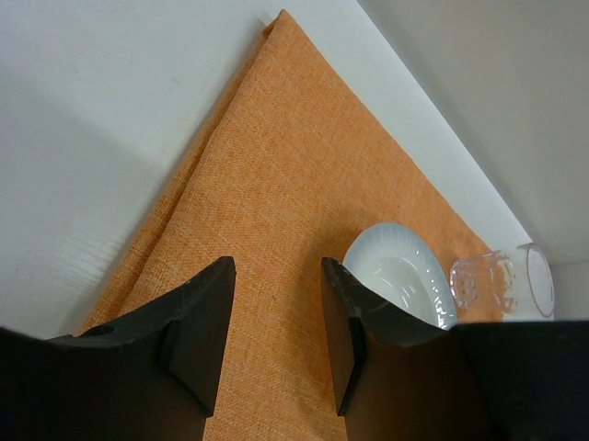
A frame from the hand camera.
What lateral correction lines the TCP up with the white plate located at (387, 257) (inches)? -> About 3.3 inches to the right.
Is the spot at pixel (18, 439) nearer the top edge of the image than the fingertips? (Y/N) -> N.
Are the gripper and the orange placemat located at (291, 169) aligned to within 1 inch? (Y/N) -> N
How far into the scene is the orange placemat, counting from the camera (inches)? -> Somewhere near 11.2 inches.
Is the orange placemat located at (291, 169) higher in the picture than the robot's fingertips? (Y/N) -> Y.
